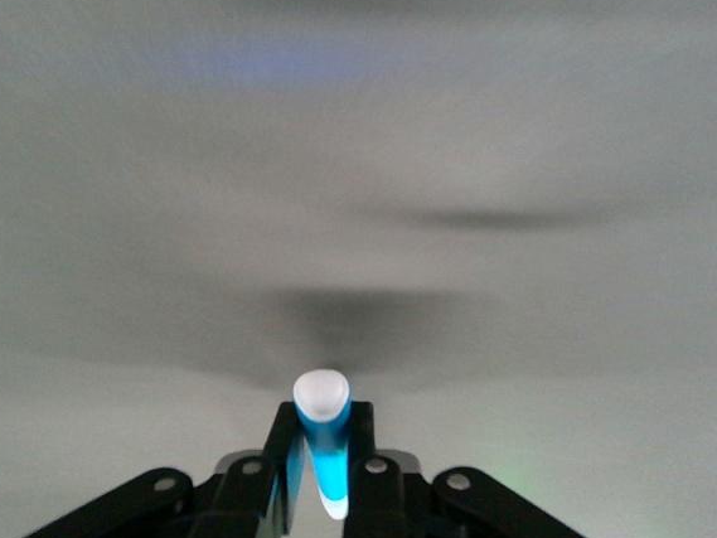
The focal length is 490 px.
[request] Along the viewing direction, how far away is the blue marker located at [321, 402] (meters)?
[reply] around 0.137 metres
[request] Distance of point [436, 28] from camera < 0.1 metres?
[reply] yes
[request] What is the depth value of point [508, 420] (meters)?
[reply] around 0.190 metres
